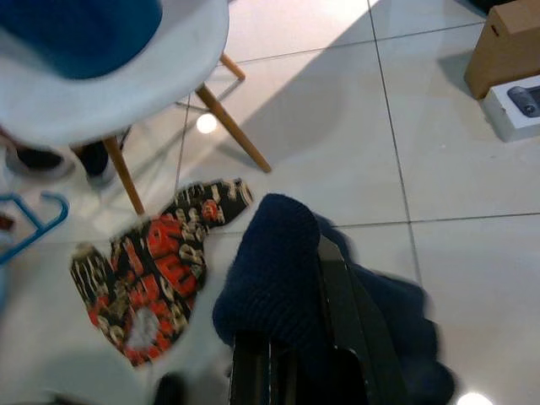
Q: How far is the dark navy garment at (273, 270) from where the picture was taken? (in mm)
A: approx. 75mm
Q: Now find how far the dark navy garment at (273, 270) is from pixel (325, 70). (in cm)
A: approx. 96.8cm
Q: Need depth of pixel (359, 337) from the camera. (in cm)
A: approx. 6.7cm
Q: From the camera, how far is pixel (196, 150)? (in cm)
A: approx. 94.6cm
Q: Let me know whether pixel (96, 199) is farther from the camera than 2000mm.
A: no
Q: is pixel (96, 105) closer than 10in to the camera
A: no
